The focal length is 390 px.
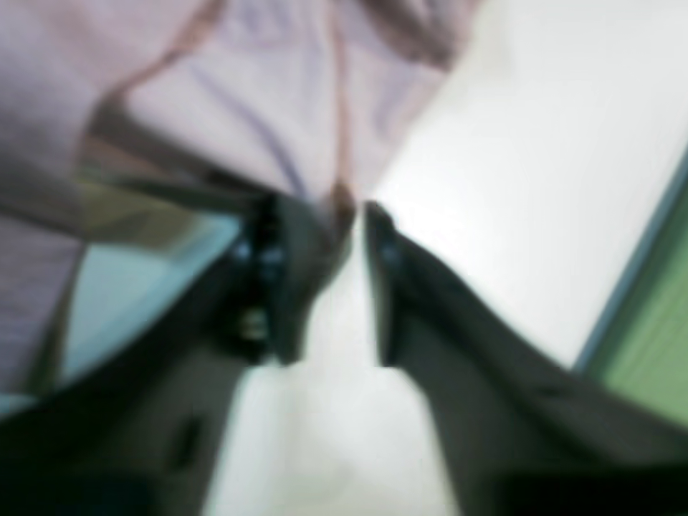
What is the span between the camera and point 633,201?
0.454 ft

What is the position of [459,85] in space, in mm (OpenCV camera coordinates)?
(32, -47, 109)

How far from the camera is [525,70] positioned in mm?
114

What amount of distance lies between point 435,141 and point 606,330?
0.105 meters

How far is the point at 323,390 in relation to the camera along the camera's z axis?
12.6cm

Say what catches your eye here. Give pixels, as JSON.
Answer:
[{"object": "raised t-shirt", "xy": [16, 107]}]

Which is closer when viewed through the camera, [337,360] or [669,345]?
[337,360]

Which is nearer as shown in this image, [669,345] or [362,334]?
[362,334]

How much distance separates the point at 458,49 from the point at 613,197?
77mm

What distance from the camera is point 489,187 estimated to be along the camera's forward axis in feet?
0.397

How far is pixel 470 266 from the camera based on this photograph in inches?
4.99

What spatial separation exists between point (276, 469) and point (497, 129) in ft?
0.418

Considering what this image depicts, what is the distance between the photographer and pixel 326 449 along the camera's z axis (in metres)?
0.132

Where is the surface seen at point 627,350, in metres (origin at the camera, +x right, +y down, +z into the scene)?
(0.112, 0.037, 0.158)

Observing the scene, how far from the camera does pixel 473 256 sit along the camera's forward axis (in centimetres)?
12.6

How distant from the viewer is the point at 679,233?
149mm

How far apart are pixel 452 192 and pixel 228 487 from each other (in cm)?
11.7
